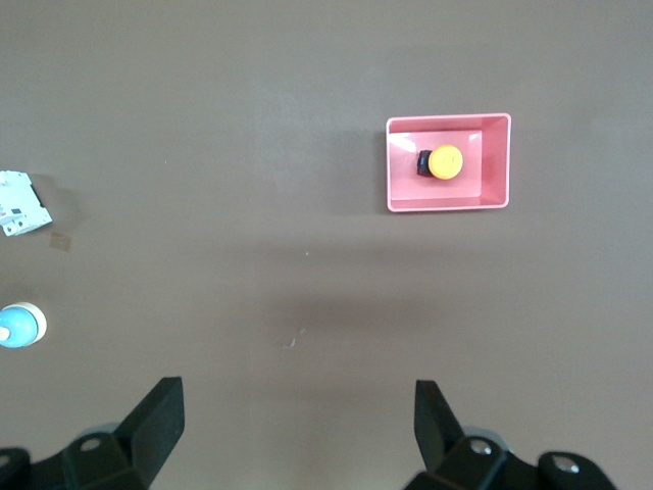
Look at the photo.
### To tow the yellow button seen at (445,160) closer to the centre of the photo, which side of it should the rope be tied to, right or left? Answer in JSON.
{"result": "left"}

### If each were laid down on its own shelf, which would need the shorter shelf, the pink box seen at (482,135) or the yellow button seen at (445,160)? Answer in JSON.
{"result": "the yellow button"}

